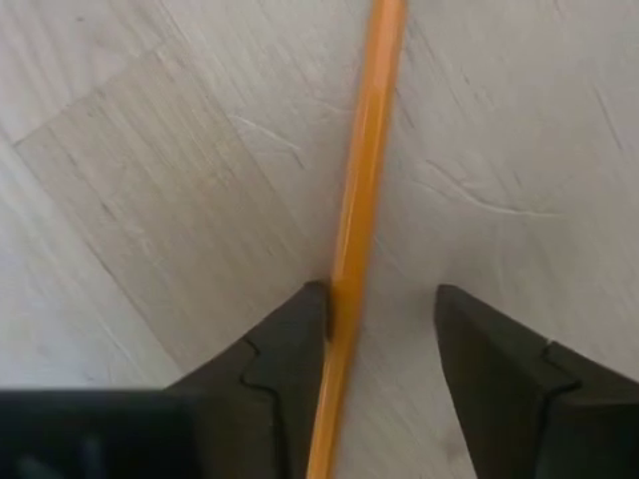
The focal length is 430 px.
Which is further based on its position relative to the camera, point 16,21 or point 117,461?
point 16,21

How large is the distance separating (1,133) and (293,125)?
6.2 cm

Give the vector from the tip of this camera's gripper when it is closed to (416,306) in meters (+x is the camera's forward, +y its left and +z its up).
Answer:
(-0.006, -0.007, 0.002)

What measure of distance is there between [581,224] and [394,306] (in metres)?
0.048

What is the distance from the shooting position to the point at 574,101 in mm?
93

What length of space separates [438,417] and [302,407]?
0.146 ft

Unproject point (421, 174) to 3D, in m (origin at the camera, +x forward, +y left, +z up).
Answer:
(0.096, -0.023, 0.015)

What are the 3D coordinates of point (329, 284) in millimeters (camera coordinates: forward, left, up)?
(101, -2, -10)

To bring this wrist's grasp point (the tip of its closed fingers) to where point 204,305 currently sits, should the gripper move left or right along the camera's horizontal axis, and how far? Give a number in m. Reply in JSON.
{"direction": "left", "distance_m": 0.042}

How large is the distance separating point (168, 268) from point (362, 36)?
0.067 metres

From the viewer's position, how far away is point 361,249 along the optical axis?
0.322ft

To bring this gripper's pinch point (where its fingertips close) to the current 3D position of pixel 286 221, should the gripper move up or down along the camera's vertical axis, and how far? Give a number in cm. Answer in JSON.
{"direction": "up", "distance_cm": 2.2}

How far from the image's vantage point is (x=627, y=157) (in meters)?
0.095

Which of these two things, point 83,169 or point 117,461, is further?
point 83,169

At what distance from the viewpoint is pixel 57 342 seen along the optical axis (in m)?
0.104

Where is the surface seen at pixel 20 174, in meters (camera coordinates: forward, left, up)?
(0.096, 0.065, 0.014)

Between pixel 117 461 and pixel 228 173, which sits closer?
pixel 117 461

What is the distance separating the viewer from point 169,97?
9.3 cm

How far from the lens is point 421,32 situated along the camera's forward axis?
0.091 meters

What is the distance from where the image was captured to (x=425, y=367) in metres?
0.105

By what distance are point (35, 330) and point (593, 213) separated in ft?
0.438

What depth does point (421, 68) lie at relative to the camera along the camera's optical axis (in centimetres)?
9.2

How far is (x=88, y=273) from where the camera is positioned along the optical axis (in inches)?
3.97

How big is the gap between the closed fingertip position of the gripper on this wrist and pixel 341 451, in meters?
0.037

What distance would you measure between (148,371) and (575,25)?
4.92 inches
